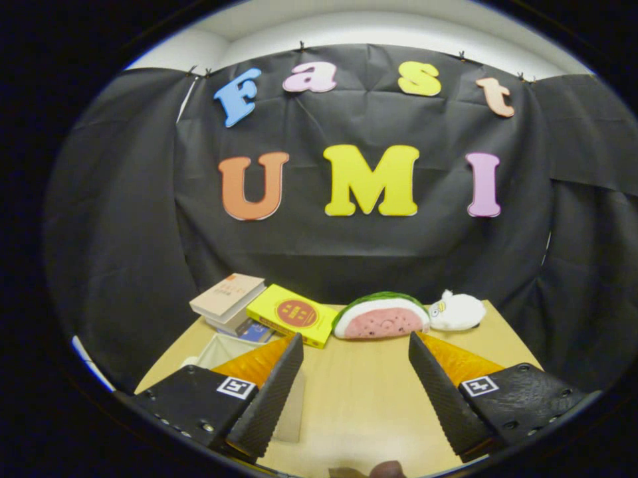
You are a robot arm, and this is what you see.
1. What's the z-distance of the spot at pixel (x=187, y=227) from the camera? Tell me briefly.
92.1 cm.
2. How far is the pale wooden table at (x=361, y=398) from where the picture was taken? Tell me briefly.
Roughly 34.0 cm.
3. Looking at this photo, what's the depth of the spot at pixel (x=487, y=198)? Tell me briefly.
About 65.4 cm from the camera.
